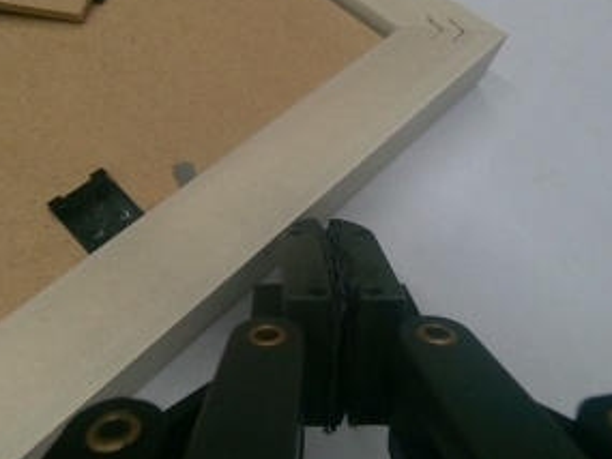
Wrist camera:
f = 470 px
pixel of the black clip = <95, 211>
